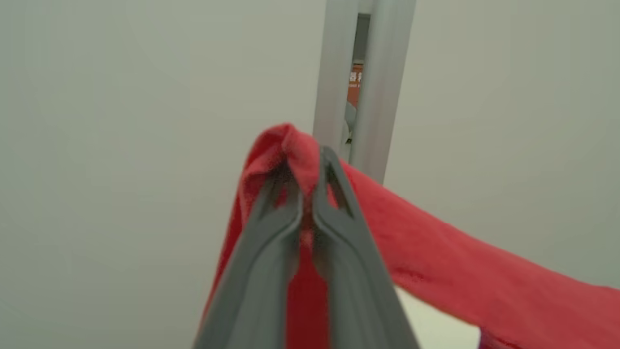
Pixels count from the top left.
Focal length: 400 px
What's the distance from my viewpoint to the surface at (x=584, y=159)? about 476 millimeters
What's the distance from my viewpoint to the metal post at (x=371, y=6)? about 349 millimeters
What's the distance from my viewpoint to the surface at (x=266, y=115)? about 361 millimeters
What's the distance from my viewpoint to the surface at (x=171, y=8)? about 309 millimeters
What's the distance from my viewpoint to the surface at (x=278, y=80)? about 353 millimeters
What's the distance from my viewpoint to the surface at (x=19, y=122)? about 314 millimeters
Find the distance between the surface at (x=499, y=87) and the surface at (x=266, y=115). about 247 millimeters
